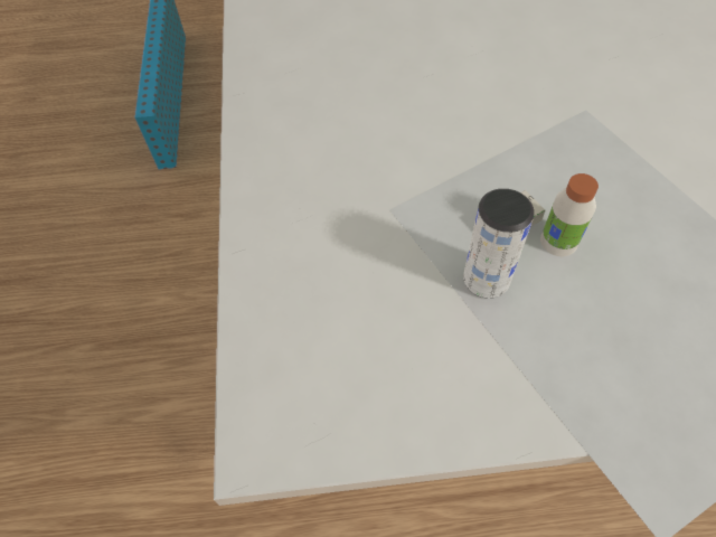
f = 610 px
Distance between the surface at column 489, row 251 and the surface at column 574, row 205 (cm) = 11.5 centimeters
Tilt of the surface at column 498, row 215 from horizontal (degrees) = 0°
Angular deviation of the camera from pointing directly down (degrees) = 33°
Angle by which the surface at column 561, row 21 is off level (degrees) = 0°
